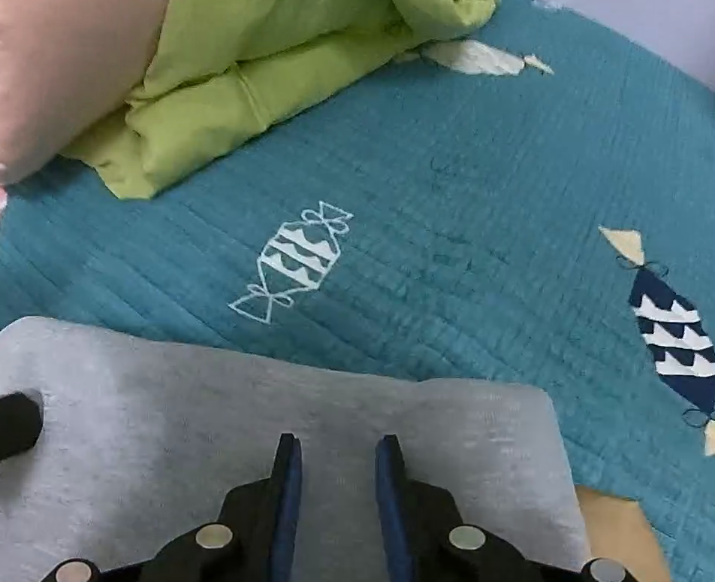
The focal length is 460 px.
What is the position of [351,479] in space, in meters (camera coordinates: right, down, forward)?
(-0.001, 0.040, 0.093)

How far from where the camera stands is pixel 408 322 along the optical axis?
23.1cm

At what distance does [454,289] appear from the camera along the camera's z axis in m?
0.244

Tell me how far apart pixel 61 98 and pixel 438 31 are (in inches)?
10.71

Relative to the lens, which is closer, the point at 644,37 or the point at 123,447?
the point at 123,447

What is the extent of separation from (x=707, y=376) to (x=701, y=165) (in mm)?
234

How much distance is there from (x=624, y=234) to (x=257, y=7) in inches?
10.66

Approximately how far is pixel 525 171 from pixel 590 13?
407mm

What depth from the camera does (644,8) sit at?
1.433 feet

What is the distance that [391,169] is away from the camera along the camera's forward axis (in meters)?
0.295

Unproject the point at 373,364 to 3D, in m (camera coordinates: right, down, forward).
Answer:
(0.008, 0.034, 0.217)

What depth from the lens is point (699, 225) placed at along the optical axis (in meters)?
0.292

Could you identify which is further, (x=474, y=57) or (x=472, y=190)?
(x=474, y=57)

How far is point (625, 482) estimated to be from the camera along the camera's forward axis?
0.616 feet

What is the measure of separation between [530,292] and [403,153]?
0.419 ft

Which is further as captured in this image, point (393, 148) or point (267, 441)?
point (393, 148)

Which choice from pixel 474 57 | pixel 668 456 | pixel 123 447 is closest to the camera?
pixel 123 447

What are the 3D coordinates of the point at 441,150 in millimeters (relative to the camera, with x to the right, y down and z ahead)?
(59, -99, 311)

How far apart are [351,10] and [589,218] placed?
0.694 ft

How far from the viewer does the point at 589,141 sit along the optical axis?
1.094 feet

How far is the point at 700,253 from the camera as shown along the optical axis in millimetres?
276

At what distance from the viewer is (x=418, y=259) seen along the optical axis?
0.254m

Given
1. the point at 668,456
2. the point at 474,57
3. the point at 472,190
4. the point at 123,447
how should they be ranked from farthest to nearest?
the point at 474,57, the point at 472,190, the point at 668,456, the point at 123,447
